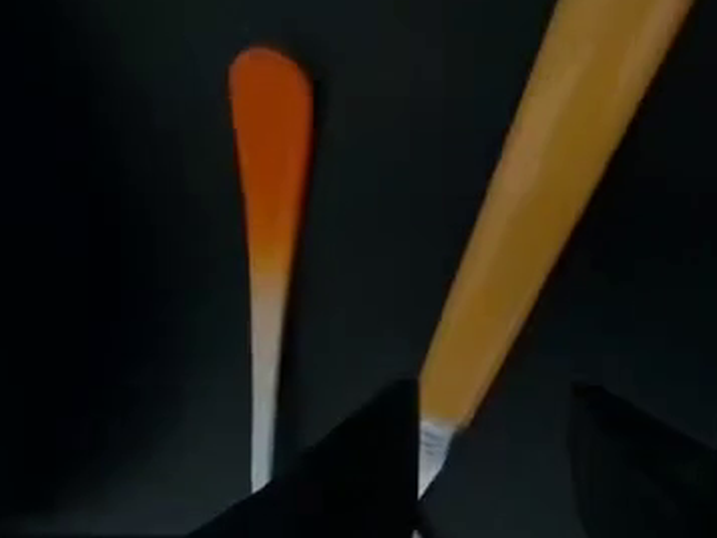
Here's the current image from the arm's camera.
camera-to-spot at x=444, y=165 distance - 12.7 centimetres
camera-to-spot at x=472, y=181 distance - 12.6 centimetres
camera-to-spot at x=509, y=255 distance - 11.6 centimetres
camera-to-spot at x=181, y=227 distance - 16.0 centimetres
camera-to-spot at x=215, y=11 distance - 14.0 centimetres
